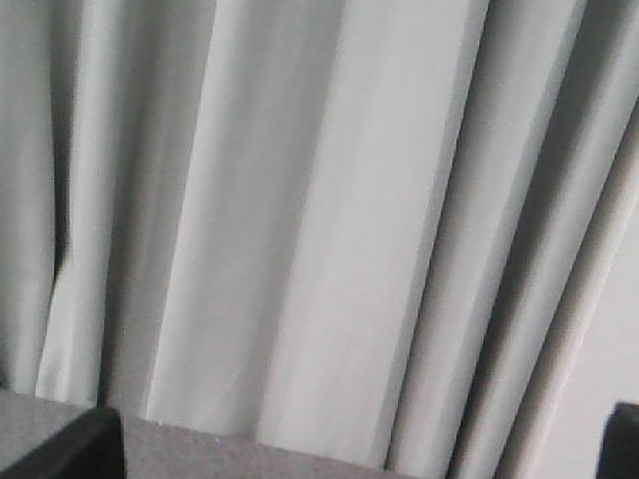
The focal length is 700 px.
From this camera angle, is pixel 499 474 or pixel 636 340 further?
pixel 499 474

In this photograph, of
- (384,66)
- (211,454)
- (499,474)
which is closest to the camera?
(384,66)

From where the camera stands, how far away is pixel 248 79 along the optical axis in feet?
2.009

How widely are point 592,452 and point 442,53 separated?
0.428 m

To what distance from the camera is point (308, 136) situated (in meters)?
0.656

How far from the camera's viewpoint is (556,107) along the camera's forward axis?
2.078 feet

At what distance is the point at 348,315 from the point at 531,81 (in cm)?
27.3

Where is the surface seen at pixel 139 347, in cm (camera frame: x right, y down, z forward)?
(-17.8, 10.7, 70.6)

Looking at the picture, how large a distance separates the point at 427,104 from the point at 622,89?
0.174 m

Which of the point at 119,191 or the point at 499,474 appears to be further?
the point at 499,474

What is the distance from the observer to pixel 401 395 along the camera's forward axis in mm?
704

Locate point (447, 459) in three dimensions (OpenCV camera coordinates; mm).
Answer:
(134, 232, 723)

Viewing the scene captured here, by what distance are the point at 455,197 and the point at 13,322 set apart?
440mm

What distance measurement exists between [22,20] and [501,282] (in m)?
0.485

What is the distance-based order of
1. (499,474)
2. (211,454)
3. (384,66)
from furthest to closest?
(499,474)
(211,454)
(384,66)

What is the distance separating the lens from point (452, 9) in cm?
58.7

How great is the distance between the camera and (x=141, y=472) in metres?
0.630

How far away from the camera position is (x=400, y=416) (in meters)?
0.711

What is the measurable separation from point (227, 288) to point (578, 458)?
398 mm

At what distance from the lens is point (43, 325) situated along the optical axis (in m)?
0.702

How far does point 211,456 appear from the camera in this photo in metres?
0.672

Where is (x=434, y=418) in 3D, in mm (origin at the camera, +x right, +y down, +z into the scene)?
(117, 182, 699)
